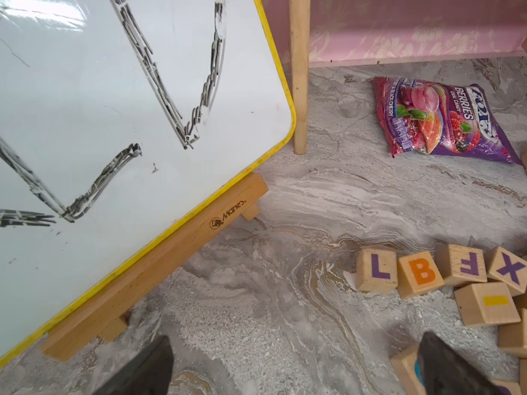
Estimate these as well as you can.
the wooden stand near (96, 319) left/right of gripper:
left
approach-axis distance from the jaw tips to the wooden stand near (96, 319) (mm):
62
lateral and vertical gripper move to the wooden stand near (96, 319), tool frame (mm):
left 143, down 62
